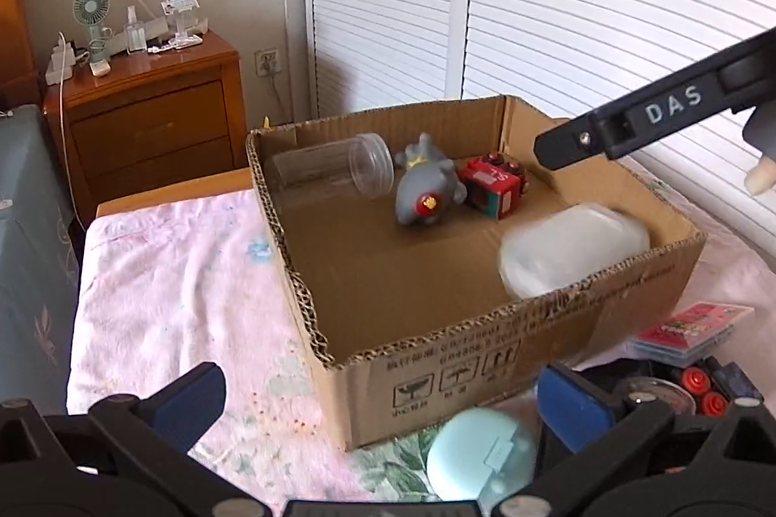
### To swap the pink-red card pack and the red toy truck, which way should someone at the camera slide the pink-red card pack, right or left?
Left.

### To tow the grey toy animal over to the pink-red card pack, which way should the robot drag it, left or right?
Right.

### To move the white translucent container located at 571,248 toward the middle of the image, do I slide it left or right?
Left.

